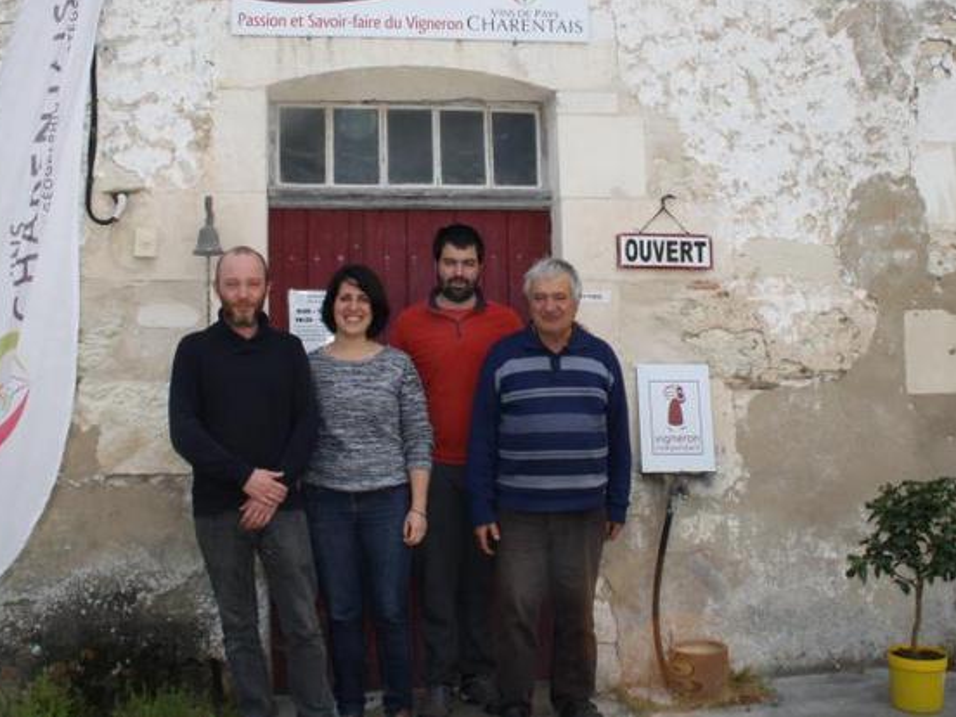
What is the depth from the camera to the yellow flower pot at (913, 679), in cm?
469.5
